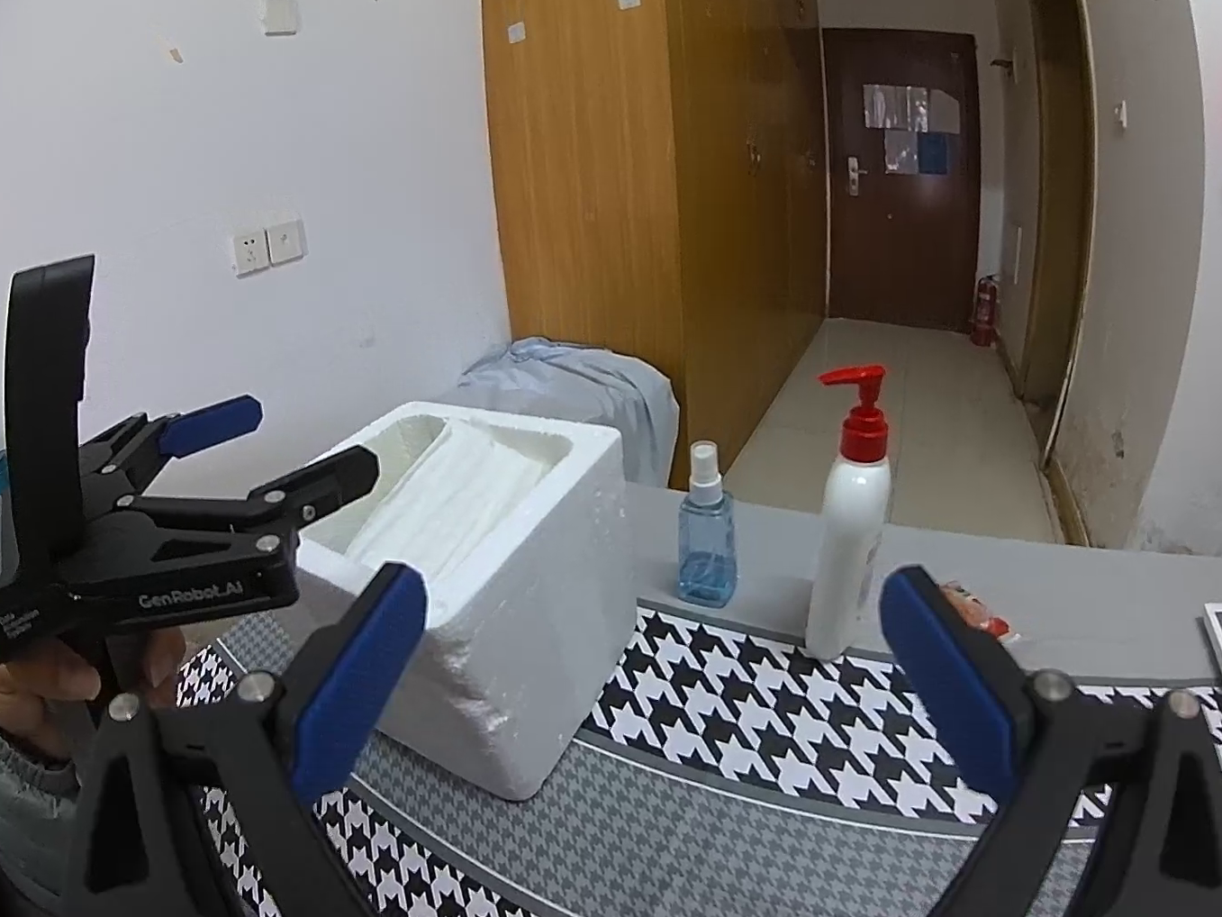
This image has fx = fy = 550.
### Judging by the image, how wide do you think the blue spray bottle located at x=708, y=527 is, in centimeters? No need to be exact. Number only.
4

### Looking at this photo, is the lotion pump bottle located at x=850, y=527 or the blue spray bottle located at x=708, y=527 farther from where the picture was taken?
blue spray bottle

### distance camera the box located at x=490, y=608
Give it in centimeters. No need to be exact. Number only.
21

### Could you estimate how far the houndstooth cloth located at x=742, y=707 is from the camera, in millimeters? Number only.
311

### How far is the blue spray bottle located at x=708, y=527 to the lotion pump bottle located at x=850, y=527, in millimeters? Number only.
110

